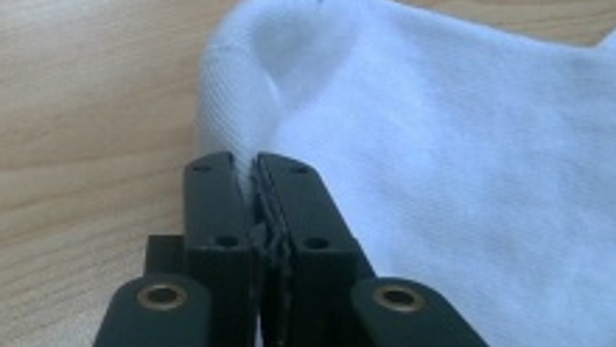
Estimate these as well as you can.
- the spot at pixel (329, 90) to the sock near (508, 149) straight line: 4 centimetres.
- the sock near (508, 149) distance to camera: 15 centimetres.
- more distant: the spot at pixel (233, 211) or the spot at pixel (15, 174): The spot at pixel (15, 174).
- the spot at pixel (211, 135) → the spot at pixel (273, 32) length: 4 centimetres.
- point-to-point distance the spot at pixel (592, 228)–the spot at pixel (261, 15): 9 centimetres.
